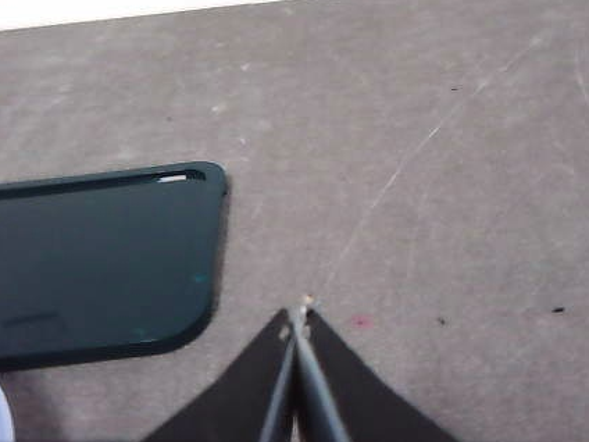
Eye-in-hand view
[INFO] 3D dist pixel (22, 120) to pixel (478, 327): 411 mm
[INFO] depth difference (pixel (11, 97) farther than pixel (353, 435)): 483 mm
[INFO] pixel (293, 39) to pixel (4, 29) straight line: 361 mm
